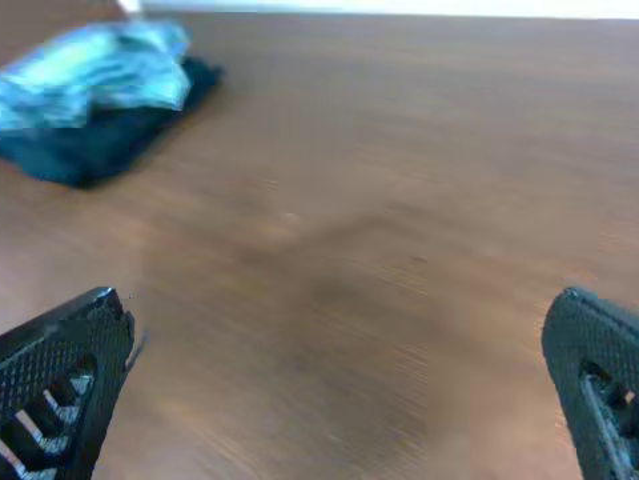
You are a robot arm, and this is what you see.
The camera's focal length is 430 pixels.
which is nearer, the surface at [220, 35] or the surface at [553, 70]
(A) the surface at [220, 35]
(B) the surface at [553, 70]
(B) the surface at [553, 70]
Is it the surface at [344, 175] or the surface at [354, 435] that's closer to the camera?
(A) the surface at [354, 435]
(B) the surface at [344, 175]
(A) the surface at [354, 435]
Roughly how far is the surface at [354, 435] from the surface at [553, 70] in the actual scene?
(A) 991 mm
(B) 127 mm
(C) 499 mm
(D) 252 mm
(C) 499 mm
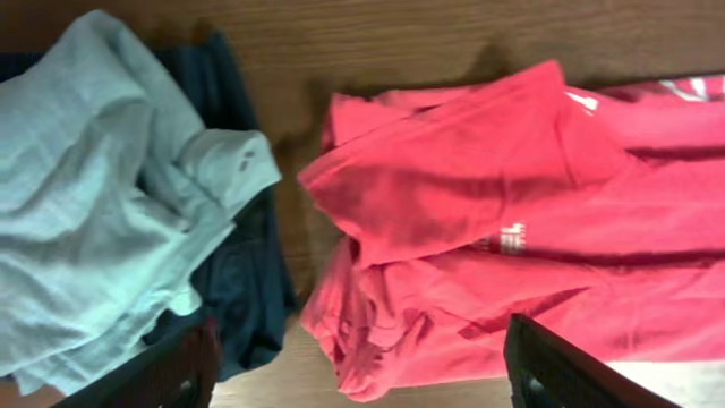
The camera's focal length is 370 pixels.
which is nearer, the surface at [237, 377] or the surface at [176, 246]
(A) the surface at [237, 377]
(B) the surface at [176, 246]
(B) the surface at [176, 246]
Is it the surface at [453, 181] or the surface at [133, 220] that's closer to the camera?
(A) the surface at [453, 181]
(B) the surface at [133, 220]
(B) the surface at [133, 220]
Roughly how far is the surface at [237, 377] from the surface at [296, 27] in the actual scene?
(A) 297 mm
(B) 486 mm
(A) 297 mm
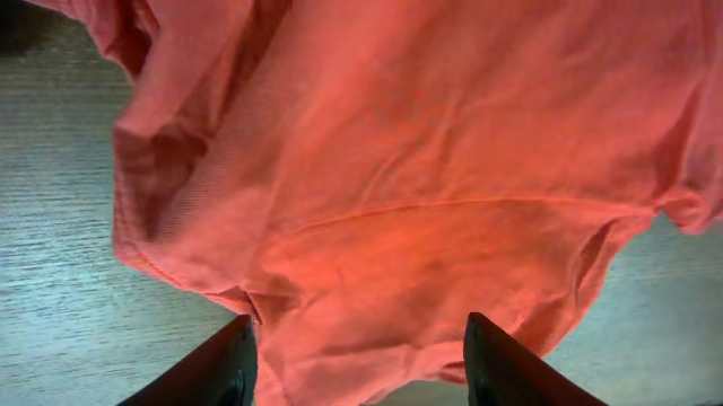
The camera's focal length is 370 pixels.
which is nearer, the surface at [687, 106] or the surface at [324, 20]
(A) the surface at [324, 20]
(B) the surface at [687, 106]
(A) the surface at [324, 20]
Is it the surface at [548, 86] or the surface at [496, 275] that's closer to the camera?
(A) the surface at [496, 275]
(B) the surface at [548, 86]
(B) the surface at [548, 86]
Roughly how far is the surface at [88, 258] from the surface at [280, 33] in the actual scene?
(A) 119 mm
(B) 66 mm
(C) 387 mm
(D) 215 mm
(A) 119 mm
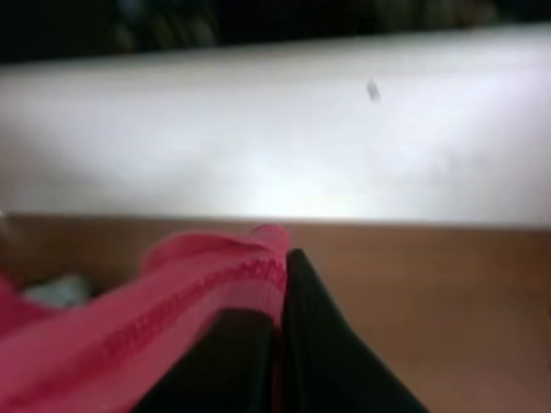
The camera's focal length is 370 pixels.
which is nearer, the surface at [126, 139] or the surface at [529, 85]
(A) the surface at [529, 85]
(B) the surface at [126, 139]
(A) the surface at [529, 85]
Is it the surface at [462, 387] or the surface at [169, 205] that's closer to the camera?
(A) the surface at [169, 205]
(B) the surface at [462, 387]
(B) the surface at [462, 387]
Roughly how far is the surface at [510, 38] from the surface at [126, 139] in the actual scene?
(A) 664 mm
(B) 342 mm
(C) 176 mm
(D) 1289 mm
(A) 664 mm
